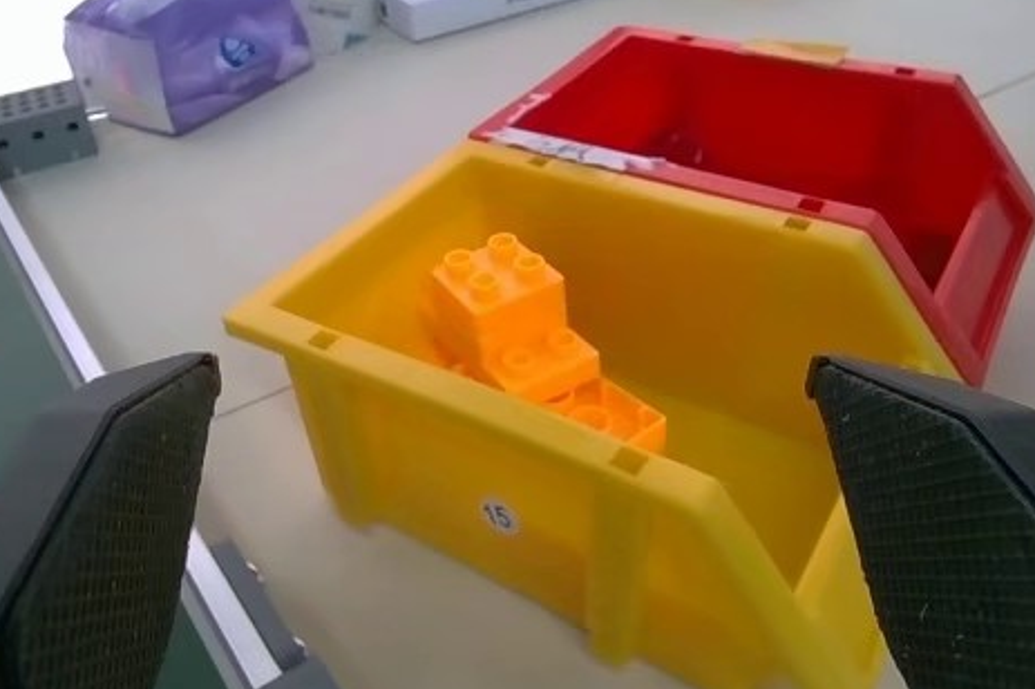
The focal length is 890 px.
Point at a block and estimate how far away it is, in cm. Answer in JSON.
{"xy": [27, 128], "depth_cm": 50.2}
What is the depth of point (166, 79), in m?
0.51
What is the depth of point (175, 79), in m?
0.51
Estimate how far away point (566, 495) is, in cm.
20.8
